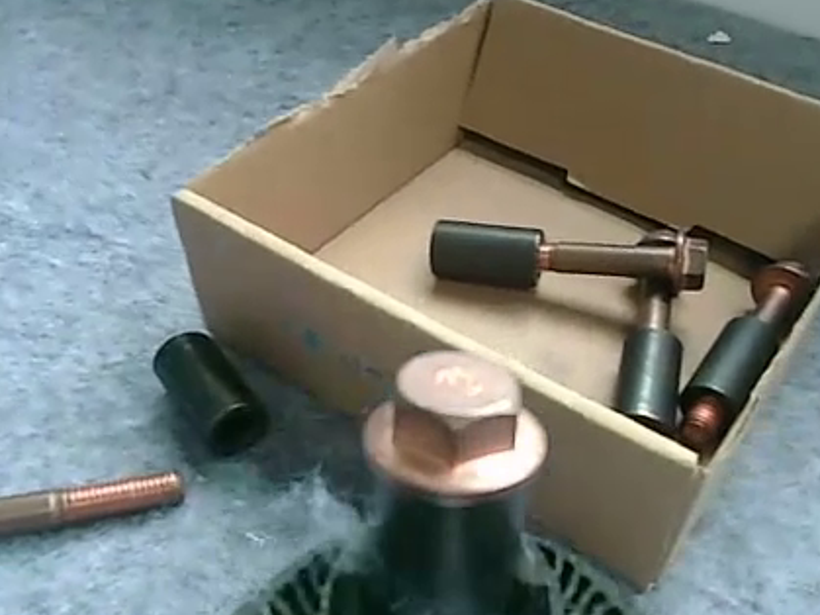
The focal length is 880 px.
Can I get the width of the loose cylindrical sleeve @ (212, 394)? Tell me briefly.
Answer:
Somewhere near 20 millimeters.
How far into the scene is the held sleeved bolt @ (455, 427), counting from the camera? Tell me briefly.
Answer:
It's about 96 millimeters away.
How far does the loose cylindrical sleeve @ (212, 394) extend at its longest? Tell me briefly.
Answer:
It comes to about 38 millimeters.
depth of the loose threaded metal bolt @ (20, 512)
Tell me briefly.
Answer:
Looks like 213 millimeters.
